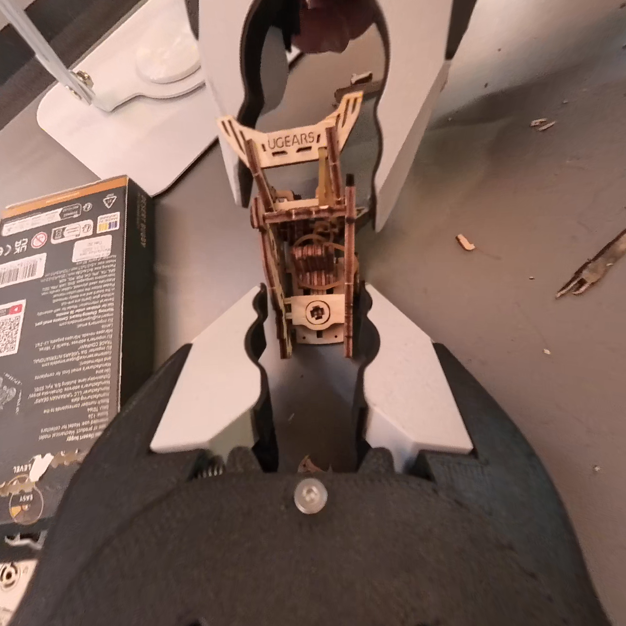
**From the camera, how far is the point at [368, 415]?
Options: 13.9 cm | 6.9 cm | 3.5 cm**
6.9 cm

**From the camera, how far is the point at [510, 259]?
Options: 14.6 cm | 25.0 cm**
14.6 cm

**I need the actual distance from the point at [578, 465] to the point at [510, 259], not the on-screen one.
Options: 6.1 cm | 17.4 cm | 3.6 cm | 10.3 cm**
10.3 cm

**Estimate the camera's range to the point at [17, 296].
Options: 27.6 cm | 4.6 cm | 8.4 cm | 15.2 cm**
15.2 cm

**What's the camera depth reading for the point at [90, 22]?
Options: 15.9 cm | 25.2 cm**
25.2 cm

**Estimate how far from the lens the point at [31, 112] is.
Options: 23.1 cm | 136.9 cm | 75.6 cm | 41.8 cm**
23.1 cm

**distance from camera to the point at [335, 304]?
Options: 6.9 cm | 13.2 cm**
13.2 cm

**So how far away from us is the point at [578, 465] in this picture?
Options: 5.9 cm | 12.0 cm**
12.0 cm

